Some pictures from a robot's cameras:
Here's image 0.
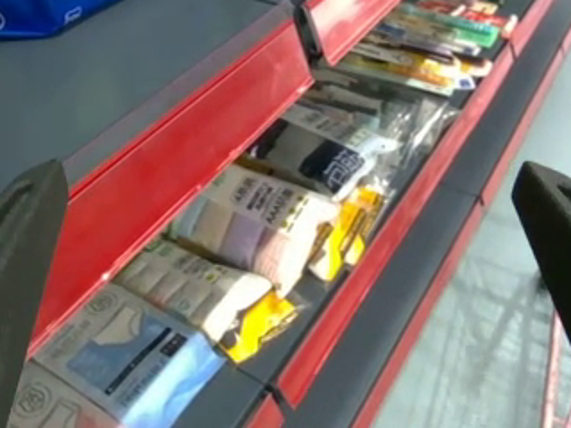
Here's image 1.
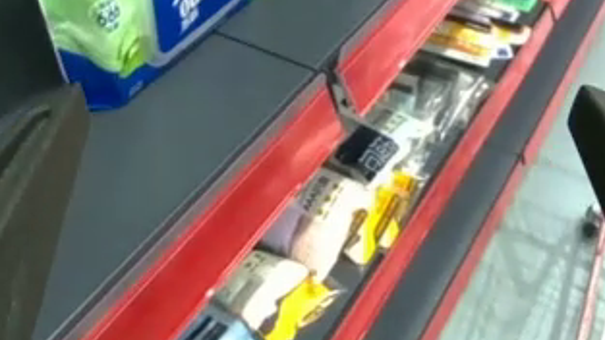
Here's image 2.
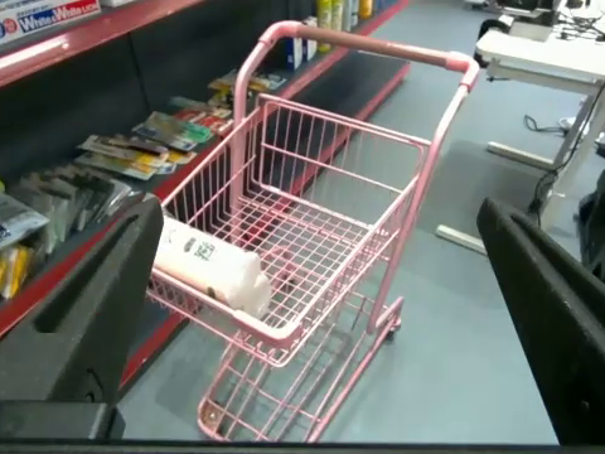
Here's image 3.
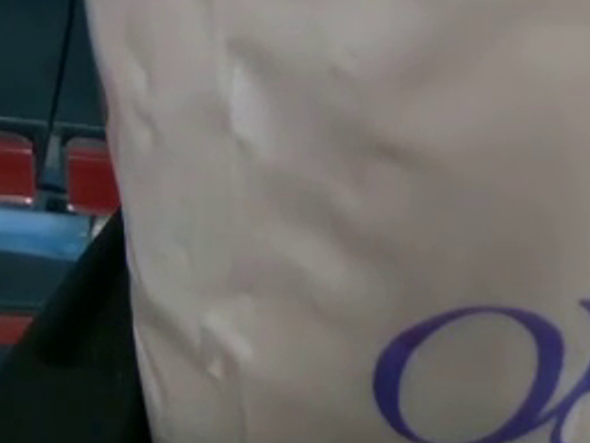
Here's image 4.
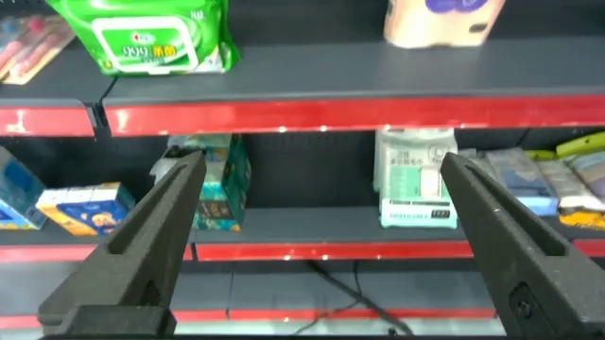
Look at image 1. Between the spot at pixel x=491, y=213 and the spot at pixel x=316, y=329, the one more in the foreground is the spot at pixel x=316, y=329.
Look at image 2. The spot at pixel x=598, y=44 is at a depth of one hundred fifteen centimetres.
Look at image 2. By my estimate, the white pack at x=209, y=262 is fifty-six centimetres from the camera.
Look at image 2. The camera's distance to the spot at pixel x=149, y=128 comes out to one hundred twenty centimetres.
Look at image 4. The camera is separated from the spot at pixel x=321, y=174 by eighty-four centimetres.
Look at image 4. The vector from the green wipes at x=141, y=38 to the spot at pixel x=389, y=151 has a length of fifty-three centimetres.
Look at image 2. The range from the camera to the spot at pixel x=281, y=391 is one hundred eighteen centimetres.
